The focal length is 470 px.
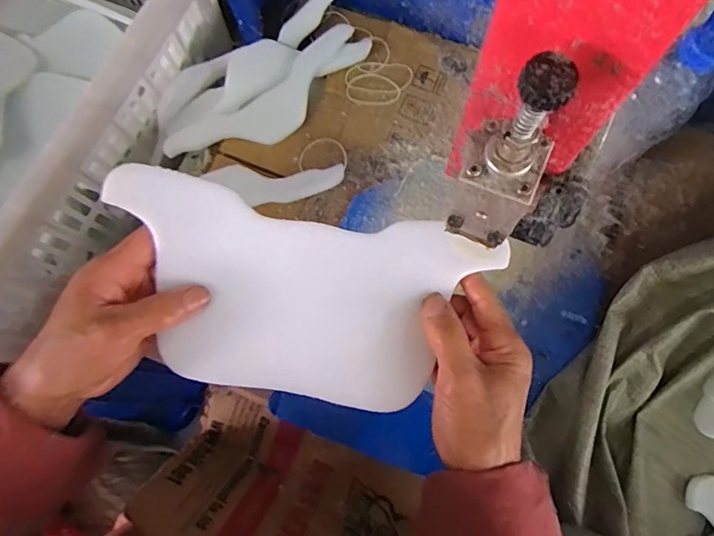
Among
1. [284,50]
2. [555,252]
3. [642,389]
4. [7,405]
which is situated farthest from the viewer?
[284,50]

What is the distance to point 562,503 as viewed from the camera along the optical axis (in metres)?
0.431

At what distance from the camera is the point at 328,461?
0.524 m

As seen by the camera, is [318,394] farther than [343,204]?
No

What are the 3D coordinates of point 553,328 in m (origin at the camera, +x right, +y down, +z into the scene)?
(0.211, 0.065, 0.502)

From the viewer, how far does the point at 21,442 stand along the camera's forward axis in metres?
0.301

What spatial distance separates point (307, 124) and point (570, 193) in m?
0.403

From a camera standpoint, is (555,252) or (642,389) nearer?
(642,389)

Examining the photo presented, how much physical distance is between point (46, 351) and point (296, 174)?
317mm

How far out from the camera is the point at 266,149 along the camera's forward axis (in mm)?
566

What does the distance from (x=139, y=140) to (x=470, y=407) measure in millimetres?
500

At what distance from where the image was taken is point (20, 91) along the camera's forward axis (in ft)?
1.970

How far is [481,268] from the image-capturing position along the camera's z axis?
12.93 inches

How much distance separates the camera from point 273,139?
569 millimetres

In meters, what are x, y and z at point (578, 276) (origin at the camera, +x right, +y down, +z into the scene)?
(0.242, 0.009, 0.512)

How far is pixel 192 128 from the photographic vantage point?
55.8 cm

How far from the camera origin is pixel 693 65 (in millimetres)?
397

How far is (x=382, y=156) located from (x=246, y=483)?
1.287 ft

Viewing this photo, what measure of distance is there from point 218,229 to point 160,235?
0.036 m

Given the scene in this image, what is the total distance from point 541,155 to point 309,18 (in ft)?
1.508

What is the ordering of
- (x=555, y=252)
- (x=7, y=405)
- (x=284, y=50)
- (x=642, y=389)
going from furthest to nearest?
(x=284, y=50)
(x=555, y=252)
(x=642, y=389)
(x=7, y=405)

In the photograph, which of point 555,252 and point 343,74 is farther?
point 343,74

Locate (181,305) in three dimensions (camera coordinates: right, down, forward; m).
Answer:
(-0.116, 0.025, 0.317)
